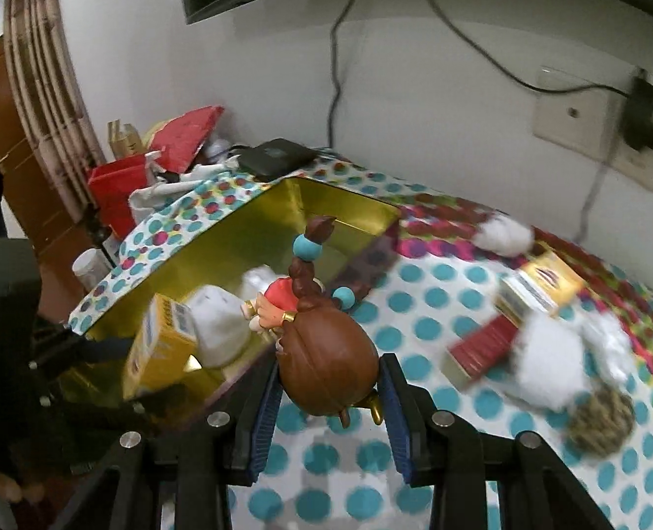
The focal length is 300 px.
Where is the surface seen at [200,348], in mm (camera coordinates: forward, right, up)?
(207, -94, -61)

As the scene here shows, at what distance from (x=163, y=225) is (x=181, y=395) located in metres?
0.330

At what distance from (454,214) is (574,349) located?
230mm

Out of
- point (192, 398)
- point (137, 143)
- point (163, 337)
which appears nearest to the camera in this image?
point (163, 337)

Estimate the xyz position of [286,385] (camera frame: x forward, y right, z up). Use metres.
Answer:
(0.099, -0.014, -0.042)

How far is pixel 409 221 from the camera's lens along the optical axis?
1.137ft

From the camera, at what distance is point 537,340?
16.3cm

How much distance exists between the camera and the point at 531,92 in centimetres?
23.1

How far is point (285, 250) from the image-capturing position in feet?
1.072

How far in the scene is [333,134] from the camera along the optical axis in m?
0.461

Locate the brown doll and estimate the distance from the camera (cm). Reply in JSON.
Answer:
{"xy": [331, 368], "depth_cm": 9.2}

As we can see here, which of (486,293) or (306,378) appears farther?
(486,293)

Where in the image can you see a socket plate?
[572, 120]

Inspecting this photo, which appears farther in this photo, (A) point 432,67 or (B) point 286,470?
(A) point 432,67

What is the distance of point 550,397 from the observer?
0.148 meters

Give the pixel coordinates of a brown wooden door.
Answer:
(1, 113)

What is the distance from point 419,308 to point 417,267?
0.169 feet

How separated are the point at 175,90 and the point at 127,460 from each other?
0.887 meters

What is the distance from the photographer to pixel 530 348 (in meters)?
0.161

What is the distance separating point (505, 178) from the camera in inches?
12.54
